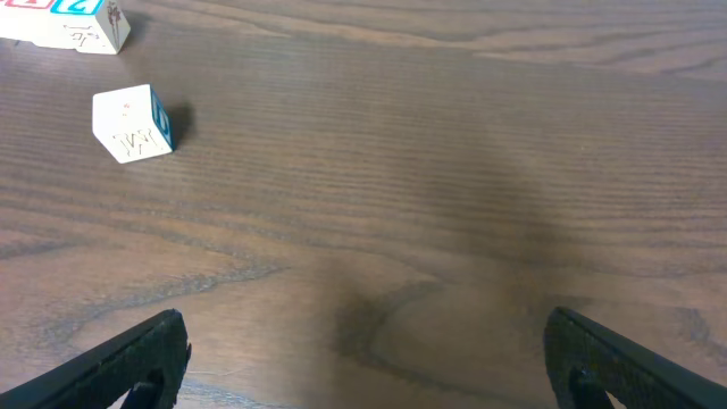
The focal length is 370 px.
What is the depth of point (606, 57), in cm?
28.3
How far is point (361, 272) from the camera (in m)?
0.19
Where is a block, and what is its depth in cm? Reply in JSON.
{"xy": [132, 125], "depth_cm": 19.6}
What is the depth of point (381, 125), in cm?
23.8
